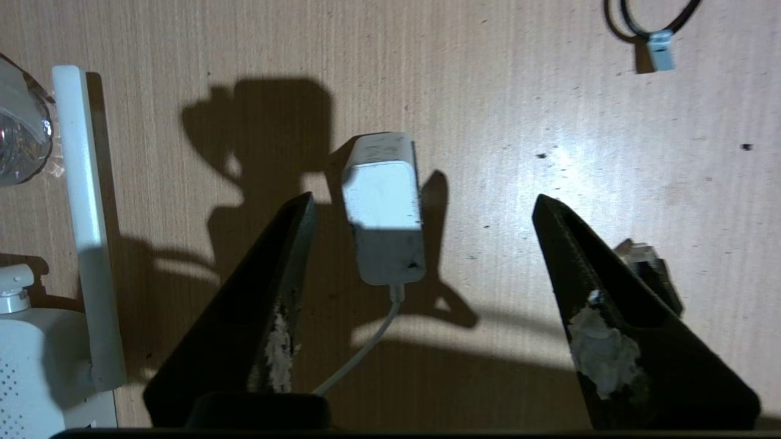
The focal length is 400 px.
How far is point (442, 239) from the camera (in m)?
0.20
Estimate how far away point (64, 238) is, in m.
0.23
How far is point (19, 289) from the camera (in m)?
0.22
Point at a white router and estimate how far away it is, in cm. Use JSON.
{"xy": [61, 345], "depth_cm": 21.5}
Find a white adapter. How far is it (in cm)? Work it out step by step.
Location: (381, 194)
Endpoints: (346, 213), (420, 205)
Size in the image = √((420 - 346)² + (213 - 205)²) = 74 px
True size ≈ 2.8 cm
Distance = focal length × true size / size in the image = 400 × 2.8 / 74 = 15.1 cm
